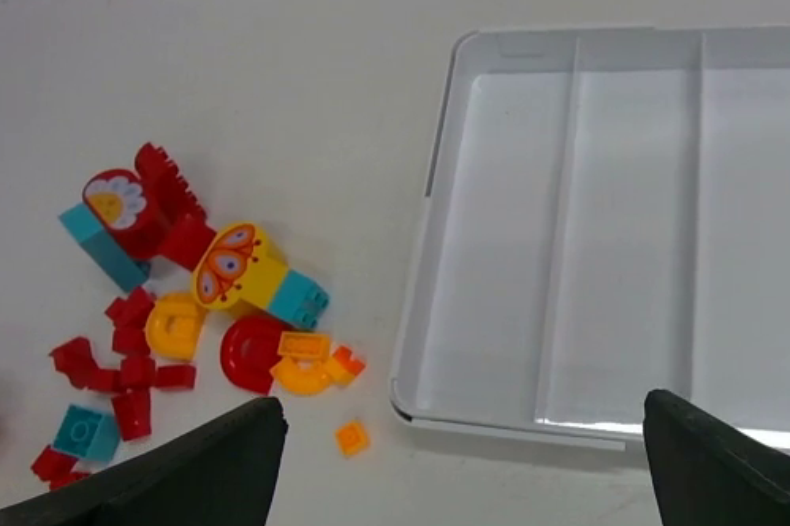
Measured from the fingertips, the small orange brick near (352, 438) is 26 cm away.
